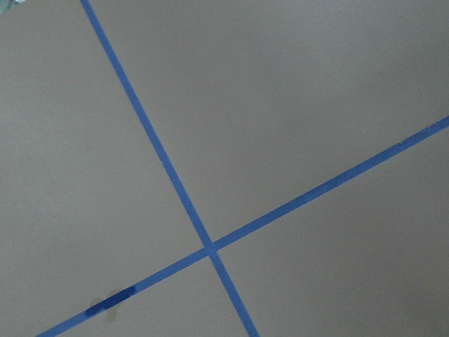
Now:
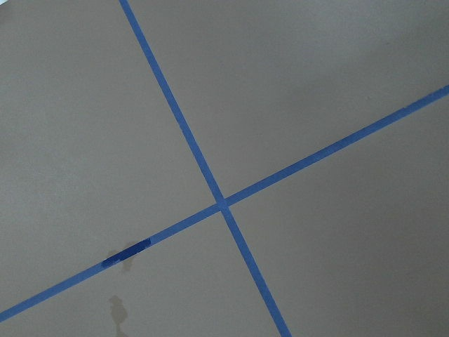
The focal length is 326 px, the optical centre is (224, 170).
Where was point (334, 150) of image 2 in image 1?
[327, 189]
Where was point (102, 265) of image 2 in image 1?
[86, 314]
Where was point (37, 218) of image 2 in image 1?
[16, 265]
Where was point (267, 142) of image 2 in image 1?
[257, 180]
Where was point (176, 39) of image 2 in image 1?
[158, 70]
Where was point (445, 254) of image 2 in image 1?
[444, 299]
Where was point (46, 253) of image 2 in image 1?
[26, 301]
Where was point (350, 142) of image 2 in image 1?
[343, 181]
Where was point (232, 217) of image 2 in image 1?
[221, 262]
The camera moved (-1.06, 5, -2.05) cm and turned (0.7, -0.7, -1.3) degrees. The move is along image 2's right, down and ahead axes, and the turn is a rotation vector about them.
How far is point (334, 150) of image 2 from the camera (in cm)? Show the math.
Same point in image 1: (327, 189)
Lens distortion: small
Without the rotation = (327, 189) rotated by (-0.7, 0.7, 1.3) degrees = (331, 195)
Parallax in y = 195 − 150 = 45 px
Pixels from centre = 195 − 170 = 25 px
Depth = (focal length × move down − pixels from centre × move ahead) ÷ parallax = (326 × 5 − 25 × (-2.05)) ÷ 45 = (1630 − (-51.25)) ÷ 45 = 1681.25 ÷ 45 = 37.4 cm
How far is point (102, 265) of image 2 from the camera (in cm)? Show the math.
Same point in image 1: (86, 314)
Lens distortion: small
Without the rotation = (86, 314) rotated by (-0.7, 0.7, 1.3) degrees = (87, 315)
Parallax in y = 315 − 265 = 50 px
Pixels from centre = 315 − 170 = 145 px
Depth = (focal length × move down − pixels from centre × move ahead) ÷ parallax = (326 × 5 − 145 × (-2.05)) ÷ 50 = (1630 − (-297.25)) ÷ 50 = 1927.25 ÷ 50 = 38.5 cm
